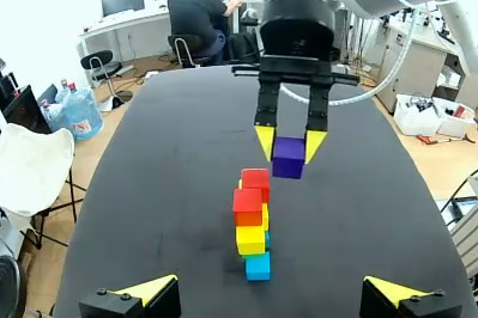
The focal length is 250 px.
What does the purple cube near (288, 147) measure lengthwise? Tell me briefly.
1.6 inches or so.
width of the purple cube near (288, 147)? Tell me briefly.
It's about 1.1 inches across.
Estimate the real-world distance between the bright blue cube near (259, 263) and the purple cube near (288, 147). Tell me briefly.
Close to 6.1 inches.
Camera-to-purple cube near (288, 147) range? Tell me briefly.
Approximately 9.8 inches.
